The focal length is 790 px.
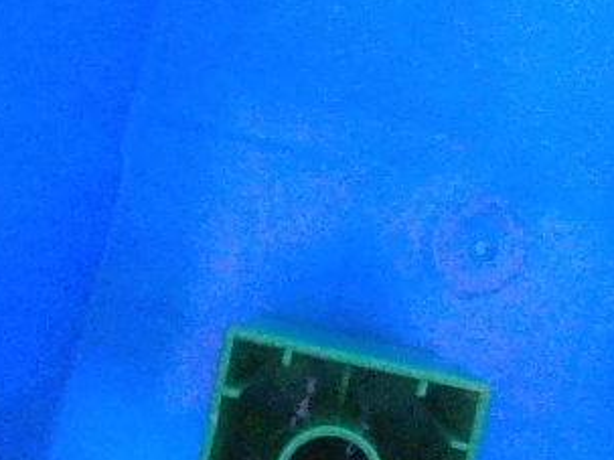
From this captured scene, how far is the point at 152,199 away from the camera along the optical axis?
0.14 meters

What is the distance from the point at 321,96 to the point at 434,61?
0.02m

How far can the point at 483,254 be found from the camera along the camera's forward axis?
0.441 ft

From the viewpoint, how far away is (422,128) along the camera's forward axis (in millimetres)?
137

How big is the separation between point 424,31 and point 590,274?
1.95 inches

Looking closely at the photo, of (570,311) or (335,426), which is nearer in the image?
(335,426)

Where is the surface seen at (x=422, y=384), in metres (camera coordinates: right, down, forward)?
(0.013, 0.018, 0.092)

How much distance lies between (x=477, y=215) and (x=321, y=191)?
0.087ft

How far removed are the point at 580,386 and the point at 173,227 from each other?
73mm

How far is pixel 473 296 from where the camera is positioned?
0.13 meters

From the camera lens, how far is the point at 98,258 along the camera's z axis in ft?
0.44

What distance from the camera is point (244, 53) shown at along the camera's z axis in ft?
0.45

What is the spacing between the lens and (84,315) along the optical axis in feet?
0.44

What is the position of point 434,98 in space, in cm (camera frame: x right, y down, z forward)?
(2.1, -2.2, 13.7)

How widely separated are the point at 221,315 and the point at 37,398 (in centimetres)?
3.3

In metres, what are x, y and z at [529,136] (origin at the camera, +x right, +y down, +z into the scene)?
(0.037, -0.015, 0.136)

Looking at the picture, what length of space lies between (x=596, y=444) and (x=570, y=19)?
7.1 cm

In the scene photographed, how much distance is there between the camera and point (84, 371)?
0.441 feet

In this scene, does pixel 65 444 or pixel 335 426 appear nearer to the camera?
pixel 335 426

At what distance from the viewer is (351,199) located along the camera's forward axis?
136 millimetres
